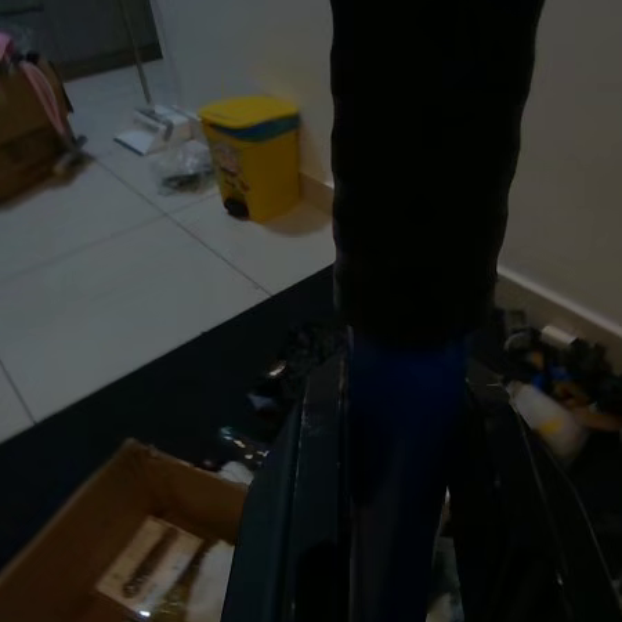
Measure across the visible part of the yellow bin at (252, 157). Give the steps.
Real size ≈ 20.0 cm
Endpoints: (215, 168), (298, 145)
Size in pixels = √((298 - 215)² + (168 - 145)²) = 86 px
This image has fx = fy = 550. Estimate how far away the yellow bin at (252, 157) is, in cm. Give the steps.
Depth = focal length × real size / size in pixels = 550 × 20.0 / 86 = 127.9 cm
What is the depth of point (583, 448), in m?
0.816
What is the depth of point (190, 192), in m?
1.412
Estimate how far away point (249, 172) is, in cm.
122.4
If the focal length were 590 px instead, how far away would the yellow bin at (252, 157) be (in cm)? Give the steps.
Depth = focal length × real size / size in pixels = 590 × 20.0 / 86 = 137.2 cm
